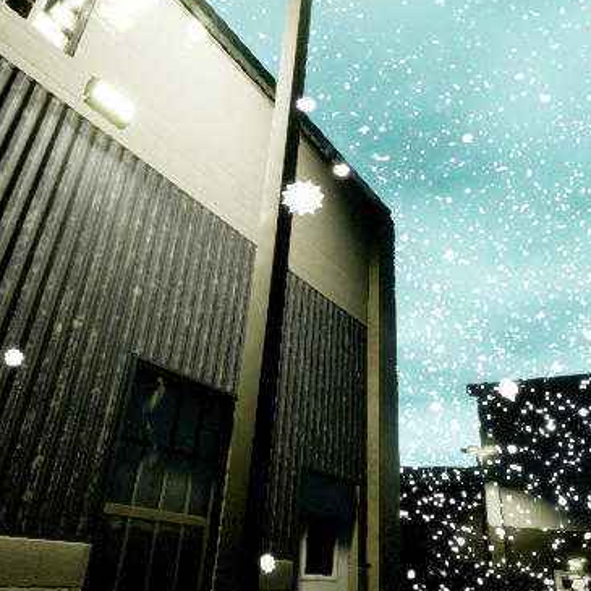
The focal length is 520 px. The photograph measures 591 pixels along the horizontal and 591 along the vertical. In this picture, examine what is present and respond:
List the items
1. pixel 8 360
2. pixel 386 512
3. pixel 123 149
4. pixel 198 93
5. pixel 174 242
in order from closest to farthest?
1. pixel 8 360
2. pixel 123 149
3. pixel 174 242
4. pixel 198 93
5. pixel 386 512

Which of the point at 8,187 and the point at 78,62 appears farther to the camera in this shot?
the point at 78,62

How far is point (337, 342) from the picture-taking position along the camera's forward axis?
7.89m

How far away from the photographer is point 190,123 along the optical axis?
5.98 m

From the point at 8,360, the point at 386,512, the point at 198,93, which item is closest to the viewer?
the point at 8,360

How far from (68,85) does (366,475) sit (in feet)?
21.1

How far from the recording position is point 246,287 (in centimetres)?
630

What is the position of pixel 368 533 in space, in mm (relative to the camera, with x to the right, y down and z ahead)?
(989, 3296, 7522)

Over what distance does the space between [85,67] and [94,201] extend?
1.38m

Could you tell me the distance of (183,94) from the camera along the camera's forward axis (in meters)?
5.97

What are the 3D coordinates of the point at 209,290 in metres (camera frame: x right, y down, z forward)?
(-0.97, -0.07, 5.73)

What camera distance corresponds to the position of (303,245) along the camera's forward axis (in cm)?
761

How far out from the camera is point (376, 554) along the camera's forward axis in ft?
24.1

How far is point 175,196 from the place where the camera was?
18.2 feet

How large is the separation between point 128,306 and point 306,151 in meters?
4.60

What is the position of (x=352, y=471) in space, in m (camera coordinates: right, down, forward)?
(0.77, 2.46, 7.53)

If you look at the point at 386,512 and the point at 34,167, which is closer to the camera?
the point at 34,167

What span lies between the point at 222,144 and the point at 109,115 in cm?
179

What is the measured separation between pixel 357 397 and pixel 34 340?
17.0 feet

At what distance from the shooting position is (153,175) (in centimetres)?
532

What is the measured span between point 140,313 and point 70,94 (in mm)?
2142

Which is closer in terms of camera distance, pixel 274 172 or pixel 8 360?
pixel 8 360

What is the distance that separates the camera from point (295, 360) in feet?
22.6
